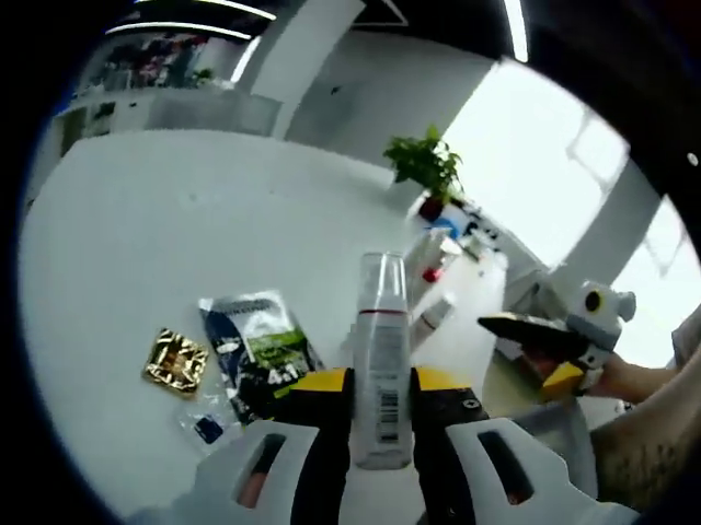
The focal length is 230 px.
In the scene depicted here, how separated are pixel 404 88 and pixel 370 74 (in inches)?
20.64

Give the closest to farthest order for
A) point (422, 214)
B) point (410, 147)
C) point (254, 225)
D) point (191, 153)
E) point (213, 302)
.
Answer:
point (213, 302) → point (254, 225) → point (191, 153) → point (410, 147) → point (422, 214)

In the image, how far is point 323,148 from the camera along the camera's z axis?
2659mm

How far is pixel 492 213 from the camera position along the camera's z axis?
77.82 inches

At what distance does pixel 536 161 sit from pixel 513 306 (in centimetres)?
140.9

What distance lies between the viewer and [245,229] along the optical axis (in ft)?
1.149

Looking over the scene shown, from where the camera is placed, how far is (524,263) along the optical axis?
6.169 feet

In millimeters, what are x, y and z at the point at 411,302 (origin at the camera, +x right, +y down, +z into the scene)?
(46, 40, 275)

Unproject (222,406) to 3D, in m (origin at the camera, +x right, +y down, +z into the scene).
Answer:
(-0.136, 0.125, 0.151)

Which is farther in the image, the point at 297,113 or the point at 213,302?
the point at 297,113

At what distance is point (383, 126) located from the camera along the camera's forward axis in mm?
2239

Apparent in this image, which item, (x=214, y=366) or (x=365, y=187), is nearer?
(x=214, y=366)

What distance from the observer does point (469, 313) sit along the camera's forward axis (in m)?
0.533

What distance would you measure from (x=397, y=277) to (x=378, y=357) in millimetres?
51

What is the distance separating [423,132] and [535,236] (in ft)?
4.999

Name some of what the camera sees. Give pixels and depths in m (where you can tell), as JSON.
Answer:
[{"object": "slim white bottle", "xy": [379, 350], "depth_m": 0.111}, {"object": "white table", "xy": [164, 219]}, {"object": "potted plant", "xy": [422, 165], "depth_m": 0.843}, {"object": "small blue packet", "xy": [206, 429], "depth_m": 0.124}, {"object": "dark green-and-blue sachet", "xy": [257, 350], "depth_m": 0.215}, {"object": "gold sachet", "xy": [175, 361]}]

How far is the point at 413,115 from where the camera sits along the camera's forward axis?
6.736 ft

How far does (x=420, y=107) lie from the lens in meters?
1.995
